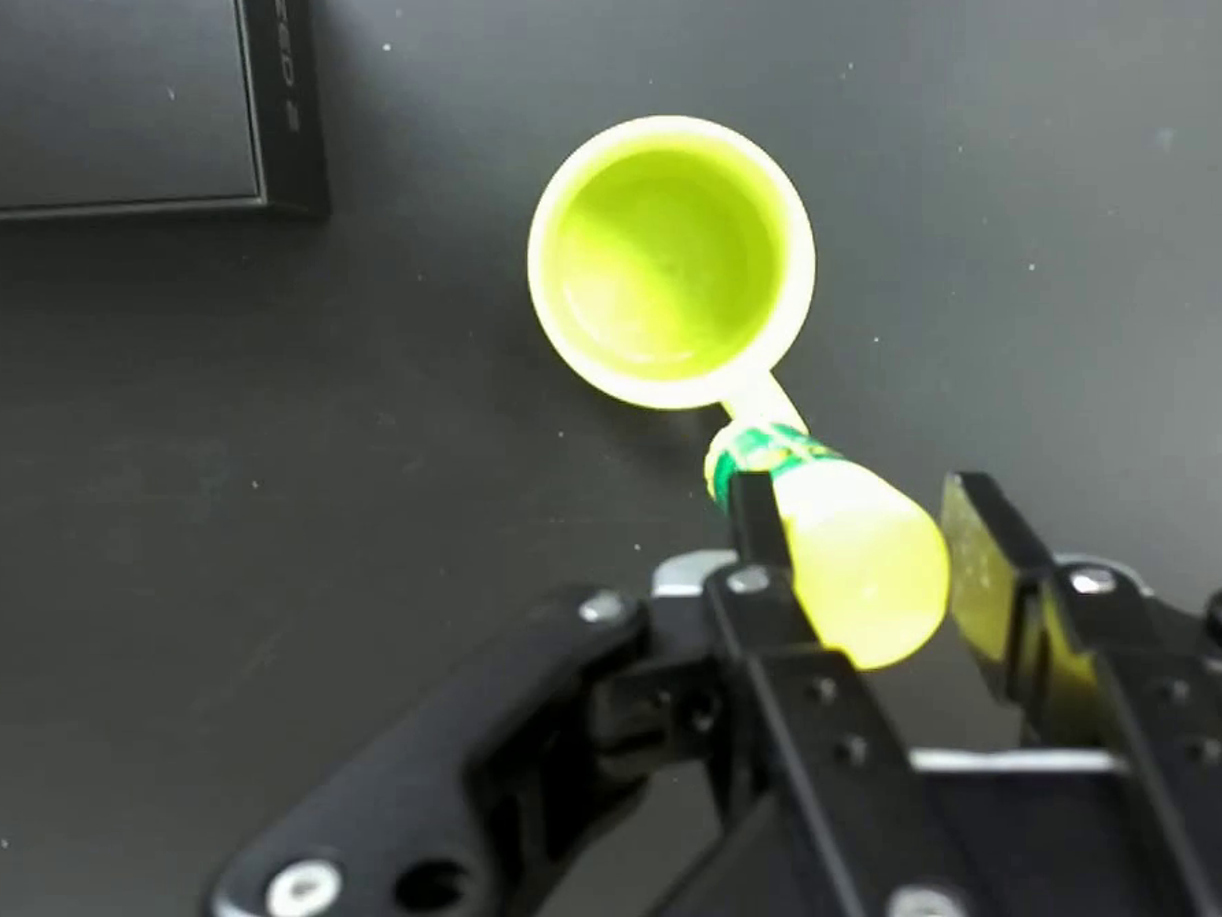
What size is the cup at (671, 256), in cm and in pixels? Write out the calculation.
True span ≈ 8.6 cm
Opposite edges: (659, 407), (683, 117)
Span in the image = √((683 - 659)² + (407 - 117)²) = 291 px
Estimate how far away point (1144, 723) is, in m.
0.09
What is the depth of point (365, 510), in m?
0.40
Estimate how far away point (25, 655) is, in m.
0.40
